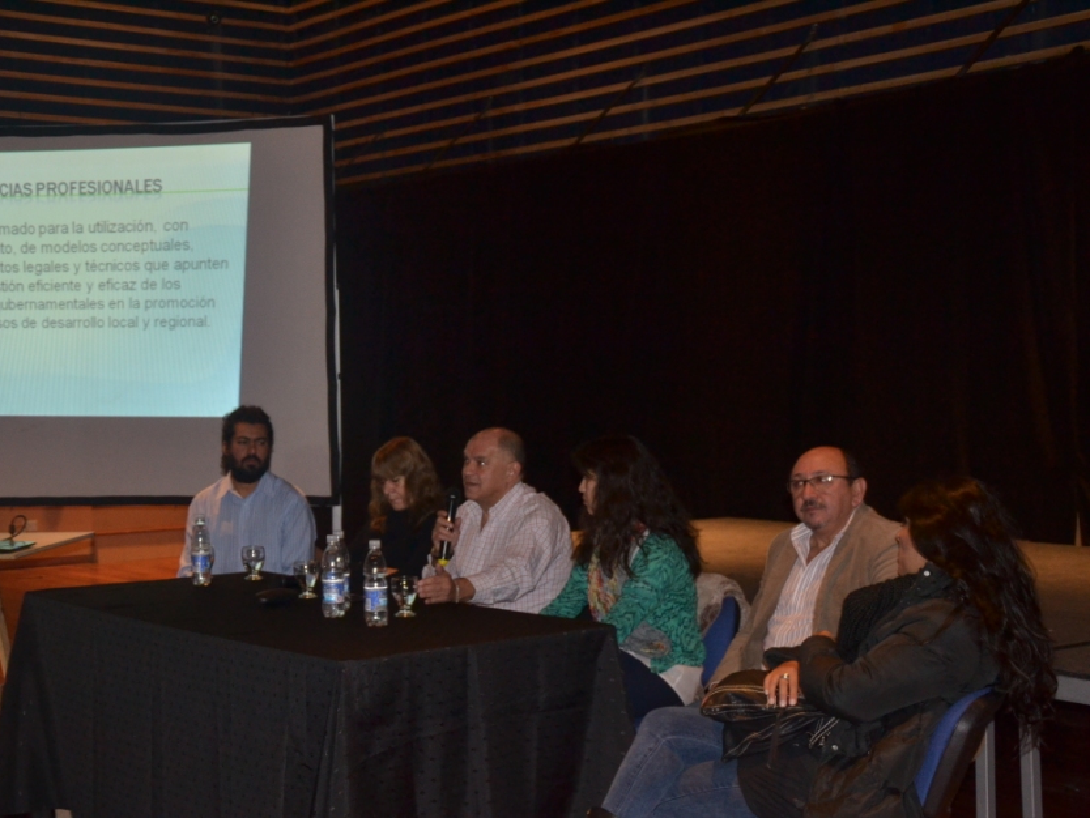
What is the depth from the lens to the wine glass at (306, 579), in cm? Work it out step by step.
Edge pixels: (306, 560), (310, 599)
True span parallel to the image plane ≈ 11.7 cm
Apparent span = √((310 − 306)² + (599 − 560)²) = 39 px
Focal length ≈ 1780 px
Distance from the camera = focal length × true span ÷ apparent span = 1780 × 11.7 ÷ 39 = 534.0 cm
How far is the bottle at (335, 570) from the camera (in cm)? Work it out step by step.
Edge pixels: (334, 533), (336, 617)
True span parallel to the image plane ≈ 23.4 cm
Apparent span = √((336 − 334)² + (617 − 533)²) = 84 px
Distance from the camera = focal length × true span ÷ apparent span = 1780 × 23.4 ÷ 84 = 495.9 cm
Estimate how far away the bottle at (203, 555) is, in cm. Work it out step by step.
Edge pixels: (202, 516), (202, 586)
True span parallel to the image plane ≈ 22.1 cm
Apparent span = 586 − 516 = 70 px
Distance from the camera = focal length × true span ÷ apparent span = 1780 × 22.1 ÷ 70 = 562.0 cm
